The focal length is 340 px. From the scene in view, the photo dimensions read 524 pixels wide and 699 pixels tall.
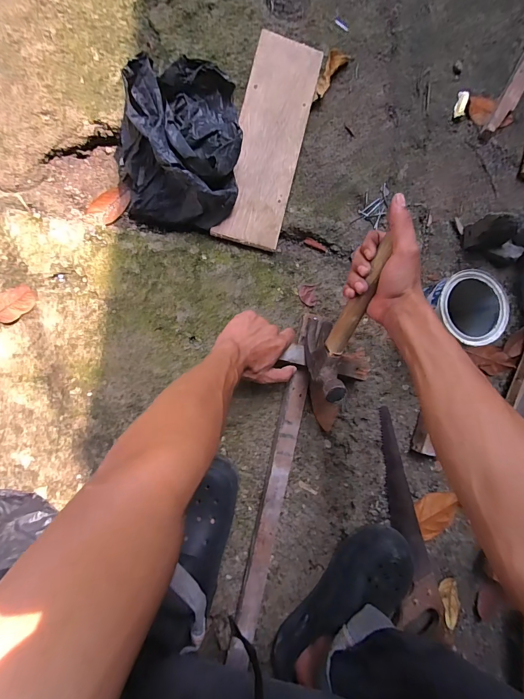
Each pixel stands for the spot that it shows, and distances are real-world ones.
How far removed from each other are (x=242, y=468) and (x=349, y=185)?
0.53m

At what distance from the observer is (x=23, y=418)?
1.663 feet

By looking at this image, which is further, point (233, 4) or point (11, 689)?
point (233, 4)

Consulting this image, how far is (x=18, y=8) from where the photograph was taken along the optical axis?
524 mm

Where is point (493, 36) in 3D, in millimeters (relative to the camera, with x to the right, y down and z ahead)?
(433, -585, 639)

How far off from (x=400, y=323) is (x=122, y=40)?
628mm

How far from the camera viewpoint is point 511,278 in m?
0.64

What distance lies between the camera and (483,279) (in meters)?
0.50

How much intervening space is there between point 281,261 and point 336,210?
0.14 metres

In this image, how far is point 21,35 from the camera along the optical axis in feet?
1.72

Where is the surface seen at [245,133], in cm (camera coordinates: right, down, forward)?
(-2.6, -35.2, 55.6)

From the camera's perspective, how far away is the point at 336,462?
0.60 metres

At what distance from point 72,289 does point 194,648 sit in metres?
0.51

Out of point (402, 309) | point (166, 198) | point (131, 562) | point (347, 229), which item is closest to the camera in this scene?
point (131, 562)

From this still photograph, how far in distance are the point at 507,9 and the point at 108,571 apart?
1.04m

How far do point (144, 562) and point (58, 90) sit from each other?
0.68 meters

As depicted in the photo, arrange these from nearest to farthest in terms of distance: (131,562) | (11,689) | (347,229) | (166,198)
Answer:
(11,689) < (131,562) < (166,198) < (347,229)

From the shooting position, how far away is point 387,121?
0.62m

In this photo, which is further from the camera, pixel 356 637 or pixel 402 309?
pixel 356 637

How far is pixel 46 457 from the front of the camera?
0.51 metres

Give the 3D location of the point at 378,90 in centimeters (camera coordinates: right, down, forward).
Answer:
(21.0, -46.5, 61.5)

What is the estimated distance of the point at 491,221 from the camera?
0.55 meters
